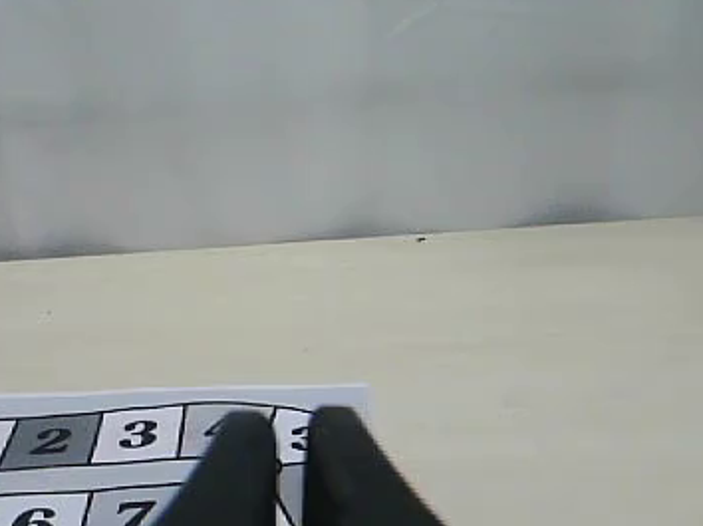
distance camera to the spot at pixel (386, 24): 68.2 cm
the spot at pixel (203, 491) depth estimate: 9.3 cm
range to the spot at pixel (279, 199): 72.8 cm
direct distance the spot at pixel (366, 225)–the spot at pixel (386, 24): 15.1 cm
